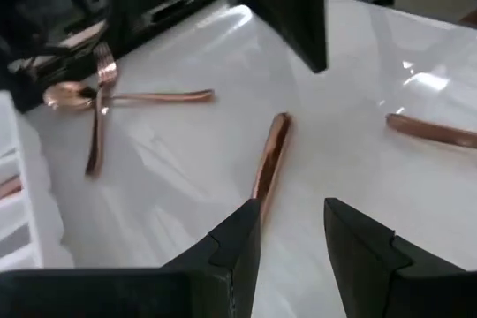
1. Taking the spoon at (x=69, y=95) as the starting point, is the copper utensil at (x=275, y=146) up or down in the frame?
Down
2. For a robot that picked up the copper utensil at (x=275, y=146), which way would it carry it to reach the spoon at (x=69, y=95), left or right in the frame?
Left
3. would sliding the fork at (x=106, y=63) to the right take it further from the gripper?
No
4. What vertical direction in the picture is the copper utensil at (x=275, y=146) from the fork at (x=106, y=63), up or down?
Down
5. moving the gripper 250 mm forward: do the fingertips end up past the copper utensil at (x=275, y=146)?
Yes
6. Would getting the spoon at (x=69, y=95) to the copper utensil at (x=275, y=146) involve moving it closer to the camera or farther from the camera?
Closer
